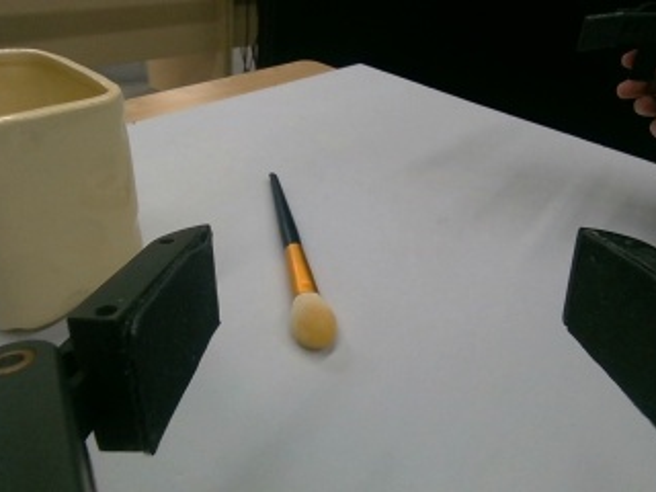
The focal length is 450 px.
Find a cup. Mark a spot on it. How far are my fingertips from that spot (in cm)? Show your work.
Where the fingertips would meet: pixel (386, 254), depth ≈ 11.2 cm
Cup: pixel (25, 203), depth ≈ 18.3 cm
Ahead = object depth - fingertip depth = 18.3 - 11.2 = 7.1 cm
Right of the fingertips ≈ -14.3 cm
Down from the fingertips ≈ -2.0 cm
Total distance = sqrt(ahead^2 + right^2 + down^2) = sqrt(7.1^2 + (-14.3)^2 + (-2.0)^2) = 16.1 cm
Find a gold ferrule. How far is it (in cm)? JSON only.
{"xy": [296, 261], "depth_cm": 28.3}
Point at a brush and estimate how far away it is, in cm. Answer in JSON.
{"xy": [314, 322], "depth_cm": 23.9}
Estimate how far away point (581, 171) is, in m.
0.49
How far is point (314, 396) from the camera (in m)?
0.22
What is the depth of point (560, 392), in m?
0.24
